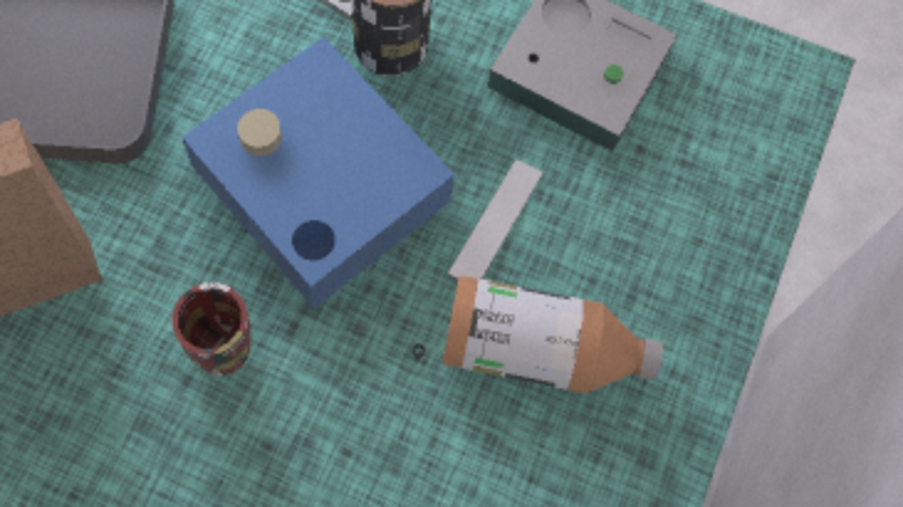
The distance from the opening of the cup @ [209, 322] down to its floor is 0.076 metres.
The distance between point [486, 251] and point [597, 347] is 0.138 metres.
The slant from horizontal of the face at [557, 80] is 0 degrees.
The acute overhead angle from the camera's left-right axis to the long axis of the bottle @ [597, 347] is 10 degrees.
